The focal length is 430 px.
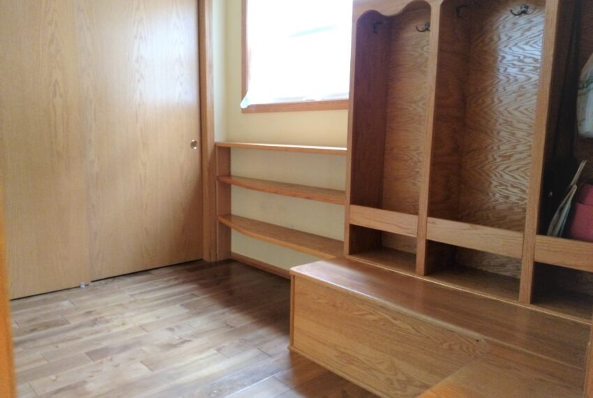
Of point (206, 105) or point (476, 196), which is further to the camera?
point (206, 105)

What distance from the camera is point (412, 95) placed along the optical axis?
220 centimetres

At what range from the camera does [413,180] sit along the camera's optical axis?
88.5 inches

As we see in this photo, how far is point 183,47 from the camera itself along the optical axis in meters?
3.35

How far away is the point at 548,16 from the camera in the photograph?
1.53 metres

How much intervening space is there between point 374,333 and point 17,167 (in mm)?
2339

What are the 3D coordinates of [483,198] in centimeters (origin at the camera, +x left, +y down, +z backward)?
(-86, 0, -200)

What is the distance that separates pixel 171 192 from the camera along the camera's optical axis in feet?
11.2

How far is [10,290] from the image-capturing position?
271cm

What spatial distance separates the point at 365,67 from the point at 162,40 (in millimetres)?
1767

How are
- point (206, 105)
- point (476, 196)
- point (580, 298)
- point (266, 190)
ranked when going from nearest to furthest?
point (580, 298)
point (476, 196)
point (266, 190)
point (206, 105)

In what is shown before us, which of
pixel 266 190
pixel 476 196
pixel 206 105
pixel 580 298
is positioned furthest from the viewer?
pixel 206 105

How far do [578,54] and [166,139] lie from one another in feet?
8.75

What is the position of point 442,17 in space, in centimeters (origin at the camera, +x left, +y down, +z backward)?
(-62, -77, -184)

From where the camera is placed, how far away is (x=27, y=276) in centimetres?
276

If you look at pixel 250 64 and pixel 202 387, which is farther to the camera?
pixel 250 64

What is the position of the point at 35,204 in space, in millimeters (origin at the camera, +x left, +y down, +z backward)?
(1652, 38, -2758)

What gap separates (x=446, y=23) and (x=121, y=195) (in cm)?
242

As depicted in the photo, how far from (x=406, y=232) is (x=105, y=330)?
1670mm

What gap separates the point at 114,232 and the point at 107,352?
3.97 ft

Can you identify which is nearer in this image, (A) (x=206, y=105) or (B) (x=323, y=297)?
(B) (x=323, y=297)

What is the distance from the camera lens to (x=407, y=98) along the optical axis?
222 centimetres

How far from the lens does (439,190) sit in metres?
1.97
